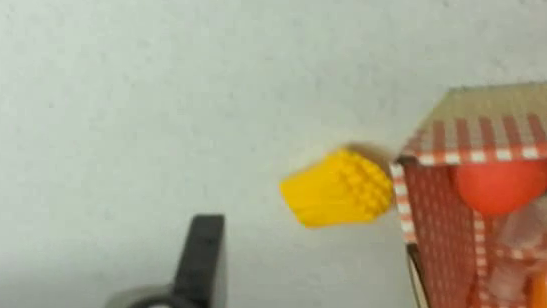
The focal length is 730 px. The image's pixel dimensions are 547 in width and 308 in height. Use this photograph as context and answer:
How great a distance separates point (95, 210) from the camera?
509mm

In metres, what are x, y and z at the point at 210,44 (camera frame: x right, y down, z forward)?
(-0.036, -0.064, 0.424)

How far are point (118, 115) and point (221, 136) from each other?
6.7 cm

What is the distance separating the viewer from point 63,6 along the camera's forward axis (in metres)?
0.428

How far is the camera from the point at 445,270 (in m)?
0.396

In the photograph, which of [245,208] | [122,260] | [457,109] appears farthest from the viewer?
[122,260]

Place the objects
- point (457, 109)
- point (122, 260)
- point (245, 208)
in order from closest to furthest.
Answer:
point (457, 109), point (245, 208), point (122, 260)

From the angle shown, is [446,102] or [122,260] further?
[122,260]

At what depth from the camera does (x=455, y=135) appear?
33.5 centimetres

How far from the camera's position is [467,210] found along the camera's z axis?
0.434 metres

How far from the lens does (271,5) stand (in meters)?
0.404

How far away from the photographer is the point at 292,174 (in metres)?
0.459

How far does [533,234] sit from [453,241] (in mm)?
50

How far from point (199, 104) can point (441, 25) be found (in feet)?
0.495

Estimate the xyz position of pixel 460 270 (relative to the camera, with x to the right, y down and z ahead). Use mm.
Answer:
(109, 68, 428)

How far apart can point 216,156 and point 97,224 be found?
11.2cm

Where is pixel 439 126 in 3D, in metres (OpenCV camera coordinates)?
(0.079, -0.013, 0.349)

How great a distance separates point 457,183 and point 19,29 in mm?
271

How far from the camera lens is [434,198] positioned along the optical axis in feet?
1.232

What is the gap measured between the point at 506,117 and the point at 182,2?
0.614ft

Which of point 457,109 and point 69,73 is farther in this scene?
point 69,73

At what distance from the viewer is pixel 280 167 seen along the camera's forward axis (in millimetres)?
461

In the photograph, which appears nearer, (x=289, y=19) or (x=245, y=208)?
(x=289, y=19)
